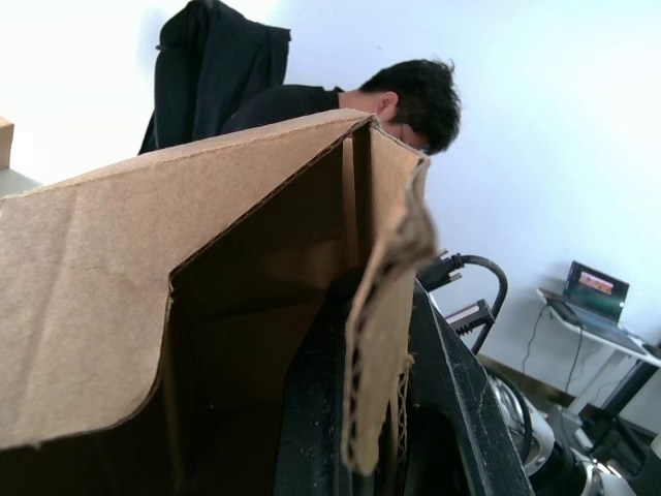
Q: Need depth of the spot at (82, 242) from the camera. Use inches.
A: Around 2.4 inches
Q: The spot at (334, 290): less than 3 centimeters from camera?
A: No
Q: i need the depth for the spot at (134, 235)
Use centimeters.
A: Around 6.1 centimeters
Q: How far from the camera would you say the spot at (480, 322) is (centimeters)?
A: Around 21.1 centimeters
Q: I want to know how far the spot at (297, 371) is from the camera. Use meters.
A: Around 0.064 meters
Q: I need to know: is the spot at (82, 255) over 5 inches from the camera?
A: No
